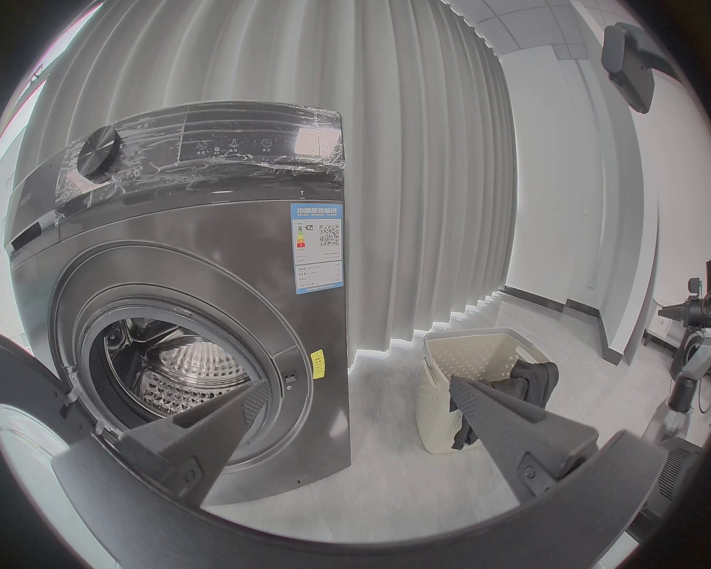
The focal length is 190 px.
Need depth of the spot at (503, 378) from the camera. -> 570 mm
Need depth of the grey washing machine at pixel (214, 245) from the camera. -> 175 mm
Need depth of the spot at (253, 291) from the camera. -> 211 mm
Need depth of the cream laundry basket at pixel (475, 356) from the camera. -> 622 mm
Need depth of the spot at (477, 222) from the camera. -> 1183 mm
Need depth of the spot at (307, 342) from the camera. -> 263 mm
